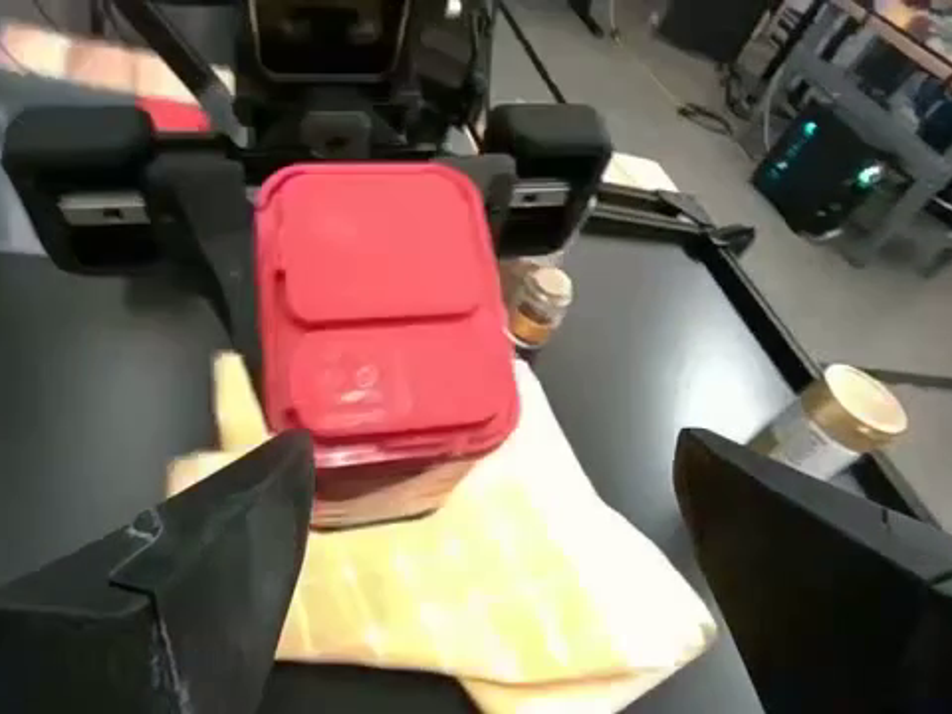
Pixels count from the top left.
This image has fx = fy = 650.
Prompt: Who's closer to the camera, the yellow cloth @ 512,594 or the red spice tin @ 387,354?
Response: red spice tin

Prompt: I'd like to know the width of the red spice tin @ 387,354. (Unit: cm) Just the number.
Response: 5.0

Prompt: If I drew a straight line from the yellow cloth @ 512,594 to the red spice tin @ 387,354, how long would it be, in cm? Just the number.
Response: 25.5

